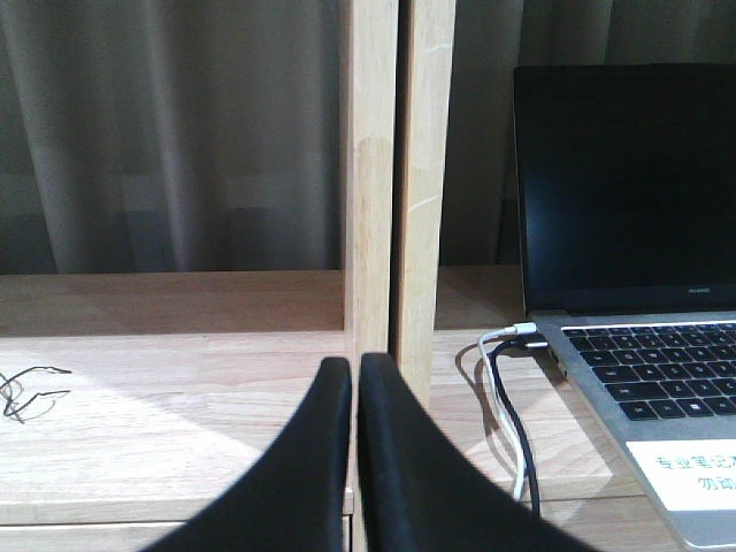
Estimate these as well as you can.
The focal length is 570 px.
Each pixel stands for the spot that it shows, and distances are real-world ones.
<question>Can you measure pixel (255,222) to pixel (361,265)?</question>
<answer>0.412 m.</answer>
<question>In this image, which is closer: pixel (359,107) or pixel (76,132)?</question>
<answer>Pixel (359,107).</answer>
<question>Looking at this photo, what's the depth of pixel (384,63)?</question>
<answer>0.235 m.</answer>
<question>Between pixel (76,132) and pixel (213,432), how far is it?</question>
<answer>0.397 m.</answer>
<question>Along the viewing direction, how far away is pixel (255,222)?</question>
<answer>0.662 m.</answer>
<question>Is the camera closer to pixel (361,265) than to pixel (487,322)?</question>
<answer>Yes.</answer>
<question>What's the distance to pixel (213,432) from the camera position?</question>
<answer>0.367 m.</answer>
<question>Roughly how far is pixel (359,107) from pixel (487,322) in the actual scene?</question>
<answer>0.310 m.</answer>
